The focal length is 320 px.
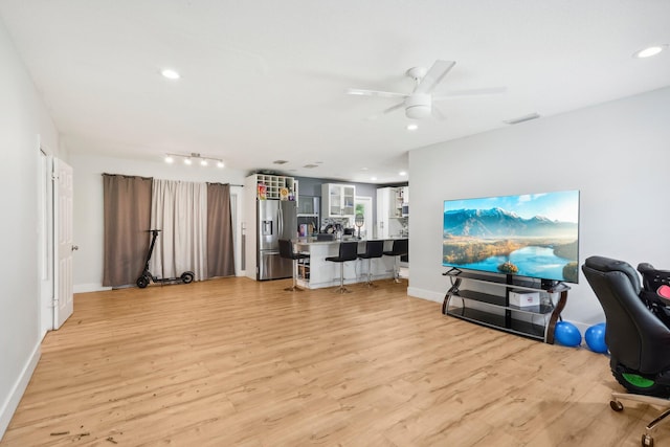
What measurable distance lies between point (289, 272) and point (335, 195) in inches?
105

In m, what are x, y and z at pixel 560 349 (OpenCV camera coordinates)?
(2.35, 1.31, 3.30)

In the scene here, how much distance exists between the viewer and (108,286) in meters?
6.17

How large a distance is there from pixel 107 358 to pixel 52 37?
2.77m

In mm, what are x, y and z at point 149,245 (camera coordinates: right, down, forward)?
(-3854, 456, 6562)

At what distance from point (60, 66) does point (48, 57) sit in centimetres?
15

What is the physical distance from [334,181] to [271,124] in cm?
529

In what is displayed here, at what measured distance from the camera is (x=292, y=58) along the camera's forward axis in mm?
2443

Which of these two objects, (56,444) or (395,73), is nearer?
(56,444)

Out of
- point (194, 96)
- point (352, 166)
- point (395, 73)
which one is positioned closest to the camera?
point (395, 73)

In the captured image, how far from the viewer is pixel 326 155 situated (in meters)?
5.93

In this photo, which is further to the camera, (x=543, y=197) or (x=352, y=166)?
(x=352, y=166)

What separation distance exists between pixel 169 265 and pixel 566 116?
7.28m

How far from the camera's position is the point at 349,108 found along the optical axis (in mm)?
3510

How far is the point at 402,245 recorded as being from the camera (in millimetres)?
6832

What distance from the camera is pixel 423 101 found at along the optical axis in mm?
2623

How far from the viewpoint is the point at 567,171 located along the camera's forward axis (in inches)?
144

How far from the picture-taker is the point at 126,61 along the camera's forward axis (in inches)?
97.8

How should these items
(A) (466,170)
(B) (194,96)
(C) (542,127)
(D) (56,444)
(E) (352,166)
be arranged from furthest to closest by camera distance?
(E) (352,166) > (A) (466,170) > (C) (542,127) > (B) (194,96) > (D) (56,444)

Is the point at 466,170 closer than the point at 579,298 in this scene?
No

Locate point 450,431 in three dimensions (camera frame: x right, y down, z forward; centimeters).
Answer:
(74, 133, 202)

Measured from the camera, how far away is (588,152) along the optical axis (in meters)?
3.50

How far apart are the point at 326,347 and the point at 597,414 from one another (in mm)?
2241
